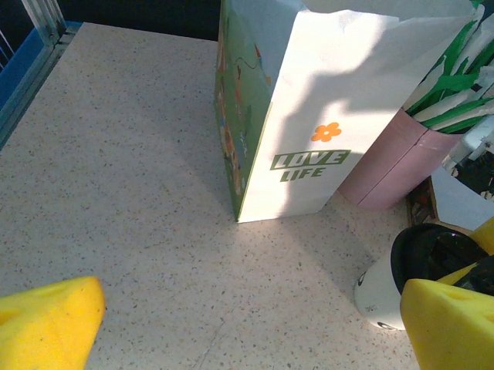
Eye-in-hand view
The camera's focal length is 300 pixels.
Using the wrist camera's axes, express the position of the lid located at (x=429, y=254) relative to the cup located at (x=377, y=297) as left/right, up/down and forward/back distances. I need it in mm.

right: 20 millimeters, up: 51 millimeters, back: 48 millimeters

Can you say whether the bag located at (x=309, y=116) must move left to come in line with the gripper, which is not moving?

yep

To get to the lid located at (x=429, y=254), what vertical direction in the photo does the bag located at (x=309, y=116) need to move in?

down

